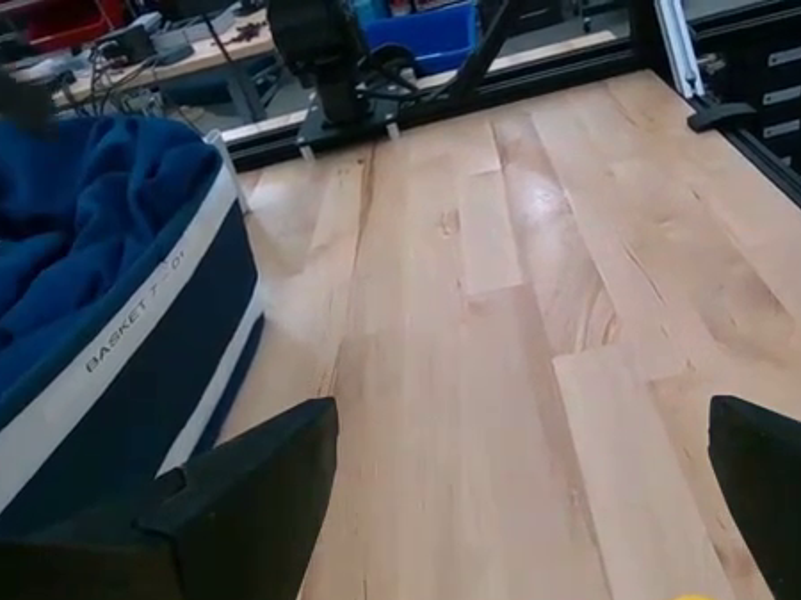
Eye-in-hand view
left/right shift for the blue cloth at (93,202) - Left 22 cm.
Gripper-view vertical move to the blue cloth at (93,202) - Up.
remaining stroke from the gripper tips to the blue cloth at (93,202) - 21 cm.
